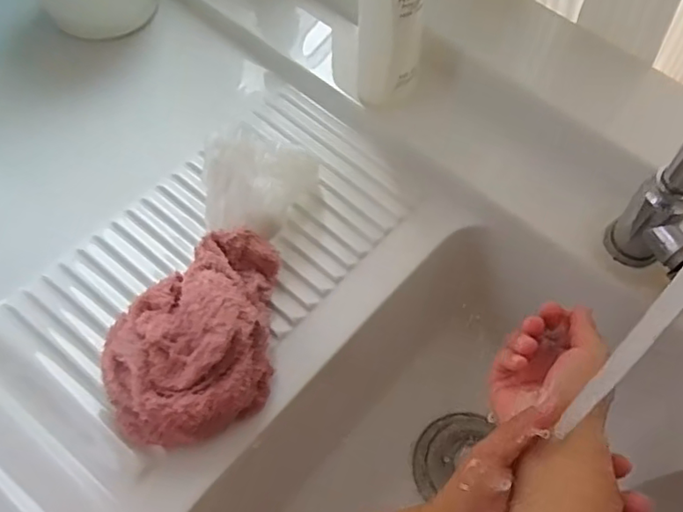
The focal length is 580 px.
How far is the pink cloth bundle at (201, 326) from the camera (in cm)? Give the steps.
Edges: (205, 234), (205, 441)
True span ≈ 14.7 cm
Apparent span = 441 - 234 = 207 px
Depth = focal length * true span / apparent span = 580 * 14.7 / 207 = 41.2 cm
